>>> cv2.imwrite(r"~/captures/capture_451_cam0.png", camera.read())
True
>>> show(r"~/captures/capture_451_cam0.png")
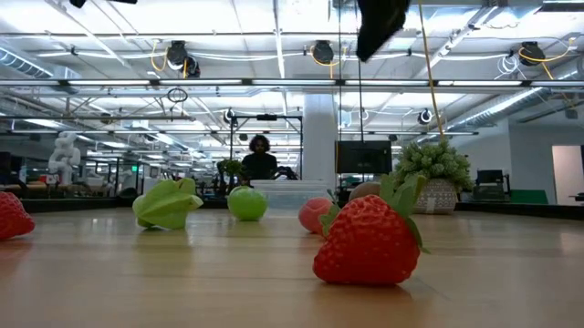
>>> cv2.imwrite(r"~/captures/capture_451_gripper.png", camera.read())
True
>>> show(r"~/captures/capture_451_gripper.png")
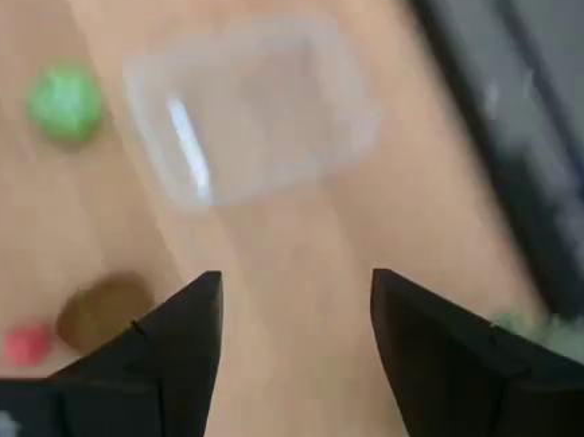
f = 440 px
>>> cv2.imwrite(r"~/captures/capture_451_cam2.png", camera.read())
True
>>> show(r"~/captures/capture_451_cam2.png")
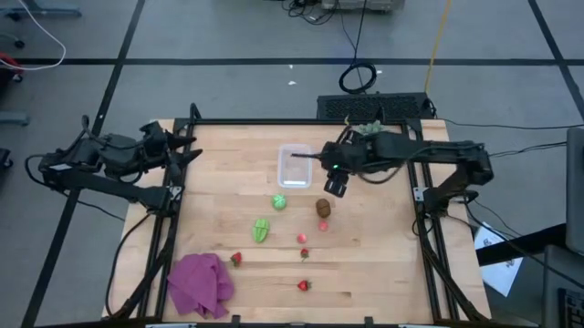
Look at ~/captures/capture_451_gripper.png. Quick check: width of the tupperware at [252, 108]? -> approximately 205 millimetres
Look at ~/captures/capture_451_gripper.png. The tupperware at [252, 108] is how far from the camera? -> approximately 369 millimetres
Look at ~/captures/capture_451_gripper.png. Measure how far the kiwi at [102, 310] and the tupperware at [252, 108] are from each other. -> approximately 200 millimetres
